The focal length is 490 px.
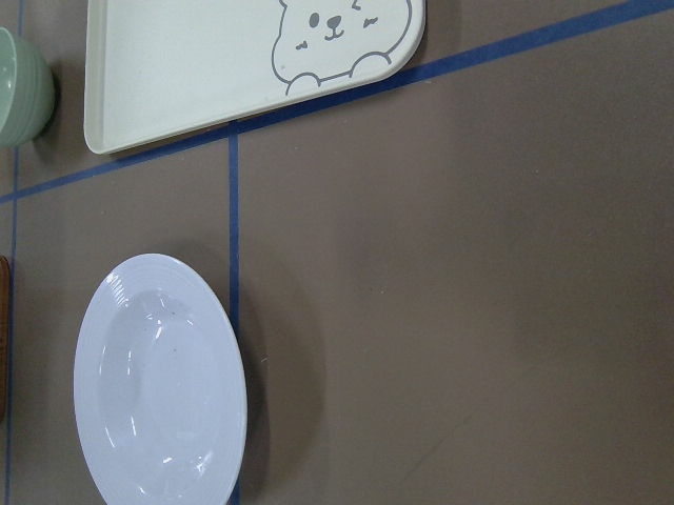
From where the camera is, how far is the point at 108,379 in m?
0.435

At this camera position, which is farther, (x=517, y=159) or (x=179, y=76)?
(x=179, y=76)

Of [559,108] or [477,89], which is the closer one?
[559,108]

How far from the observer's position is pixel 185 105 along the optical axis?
1.392 ft

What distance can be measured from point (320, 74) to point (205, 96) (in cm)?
12.1

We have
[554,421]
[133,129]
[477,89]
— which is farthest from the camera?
[133,129]

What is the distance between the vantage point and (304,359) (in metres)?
0.339

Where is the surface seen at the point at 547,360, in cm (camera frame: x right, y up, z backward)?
(10.8, -5.7, -25.1)

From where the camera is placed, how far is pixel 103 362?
0.435 m

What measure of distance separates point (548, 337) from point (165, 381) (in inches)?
12.27

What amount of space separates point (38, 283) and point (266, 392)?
1.232 ft

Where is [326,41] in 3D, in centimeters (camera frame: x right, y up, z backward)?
(-0.7, 14.6, -33.9)

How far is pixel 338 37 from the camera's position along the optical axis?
333 millimetres

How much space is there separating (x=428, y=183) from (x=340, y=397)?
0.492ft

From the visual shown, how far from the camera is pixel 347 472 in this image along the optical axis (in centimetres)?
31.5

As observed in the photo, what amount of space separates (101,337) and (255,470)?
0.188m

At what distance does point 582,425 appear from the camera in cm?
24.0

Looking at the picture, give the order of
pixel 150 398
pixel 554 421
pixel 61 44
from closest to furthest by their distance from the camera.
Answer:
pixel 554 421 < pixel 150 398 < pixel 61 44

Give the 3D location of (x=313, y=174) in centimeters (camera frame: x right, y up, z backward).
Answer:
(-1.7, 5.4, -34.3)

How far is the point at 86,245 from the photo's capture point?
1.684 ft

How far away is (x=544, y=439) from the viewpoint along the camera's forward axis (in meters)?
0.249

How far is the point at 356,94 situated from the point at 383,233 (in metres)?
0.097
